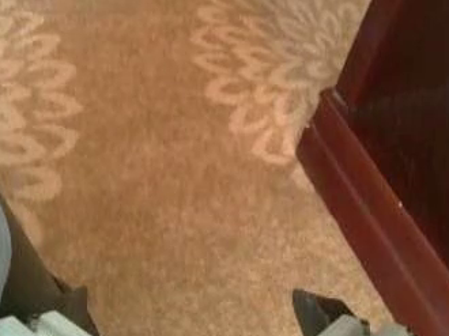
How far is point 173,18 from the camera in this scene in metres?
0.61

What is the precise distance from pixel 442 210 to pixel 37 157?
38.3 centimetres

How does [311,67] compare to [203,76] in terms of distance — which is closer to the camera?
[203,76]

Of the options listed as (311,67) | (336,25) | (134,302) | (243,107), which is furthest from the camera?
(336,25)

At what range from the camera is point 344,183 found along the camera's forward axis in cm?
48.0

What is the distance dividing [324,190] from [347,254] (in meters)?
0.06

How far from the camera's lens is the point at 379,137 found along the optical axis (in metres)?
0.45

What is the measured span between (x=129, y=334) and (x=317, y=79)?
1.272ft

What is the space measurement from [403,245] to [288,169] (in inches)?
5.31

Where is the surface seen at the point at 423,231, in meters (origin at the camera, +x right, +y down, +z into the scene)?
(0.177, 0.043, 0.423)

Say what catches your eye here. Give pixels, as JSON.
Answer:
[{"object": "trash bin", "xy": [22, 272]}]

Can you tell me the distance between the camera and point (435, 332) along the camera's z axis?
41.5 centimetres

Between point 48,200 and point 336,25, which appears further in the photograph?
point 336,25

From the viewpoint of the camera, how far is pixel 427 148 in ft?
1.36

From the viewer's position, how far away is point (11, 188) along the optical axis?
413 mm

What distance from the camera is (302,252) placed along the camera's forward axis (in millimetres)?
457

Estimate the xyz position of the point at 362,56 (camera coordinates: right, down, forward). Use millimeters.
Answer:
(136, -84, 460)

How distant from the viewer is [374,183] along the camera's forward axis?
0.45 m
